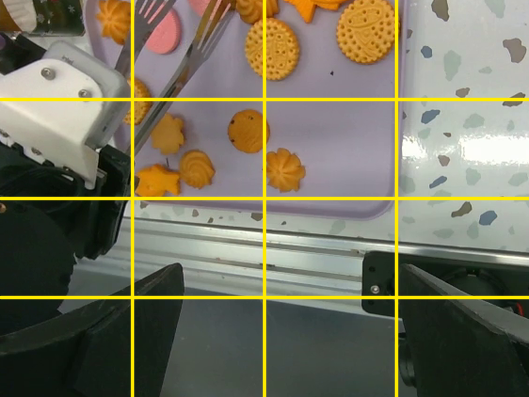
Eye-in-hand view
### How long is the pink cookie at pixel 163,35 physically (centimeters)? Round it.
~4 centimeters

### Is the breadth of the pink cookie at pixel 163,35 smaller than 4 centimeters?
yes

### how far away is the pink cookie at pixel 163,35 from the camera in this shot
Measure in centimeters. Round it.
~34 centimeters

